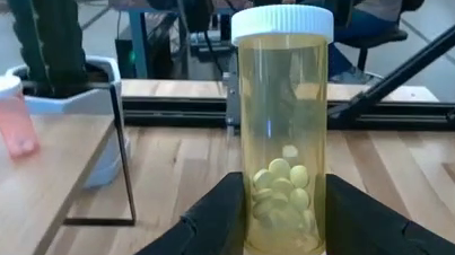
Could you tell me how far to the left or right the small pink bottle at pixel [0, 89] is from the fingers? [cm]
left: 20.0 centimetres
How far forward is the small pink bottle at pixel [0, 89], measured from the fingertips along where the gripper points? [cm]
16.5 centimetres
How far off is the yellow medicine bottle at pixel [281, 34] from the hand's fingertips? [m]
0.046 metres
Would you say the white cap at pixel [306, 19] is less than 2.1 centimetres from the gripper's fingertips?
nope
